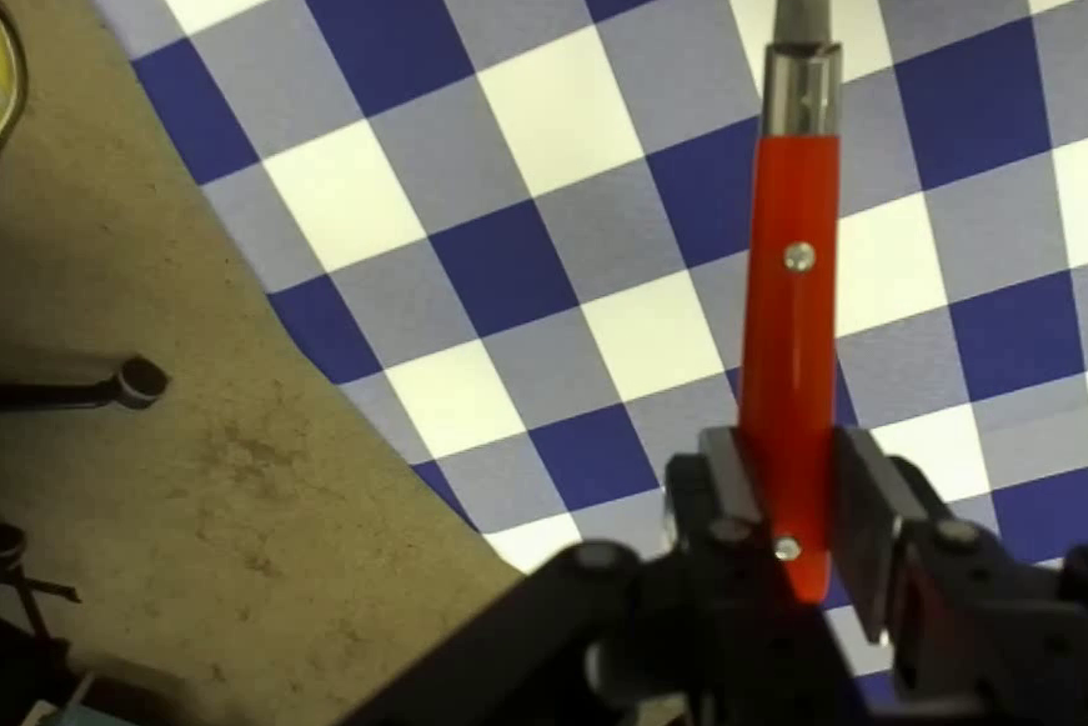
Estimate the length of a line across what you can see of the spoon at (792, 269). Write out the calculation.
True size ≈ 1.5 cm
Edges: (747, 269), (835, 270)
Size in the image = √((835 - 747)² + (270 - 269)²) = 88 px
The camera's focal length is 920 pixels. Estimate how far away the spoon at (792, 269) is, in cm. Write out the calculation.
Distance = focal length × true size / size in the image = 920 × 1.5 / 88 = 15.7 cm
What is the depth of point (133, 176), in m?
1.100
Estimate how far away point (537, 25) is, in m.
0.284
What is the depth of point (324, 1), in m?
0.285
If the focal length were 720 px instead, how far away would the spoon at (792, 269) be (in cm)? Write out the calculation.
Distance = focal length × true size / size in the image = 720 × 1.5 / 88 = 12.3 cm
